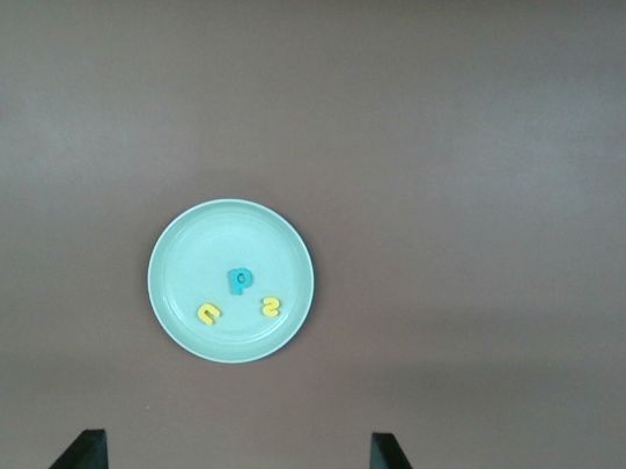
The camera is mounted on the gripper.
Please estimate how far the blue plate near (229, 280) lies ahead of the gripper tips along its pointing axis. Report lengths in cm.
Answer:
About 39.4 centimetres.
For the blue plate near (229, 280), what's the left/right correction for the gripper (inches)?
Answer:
For the blue plate near (229, 280): 1.5 inches left.
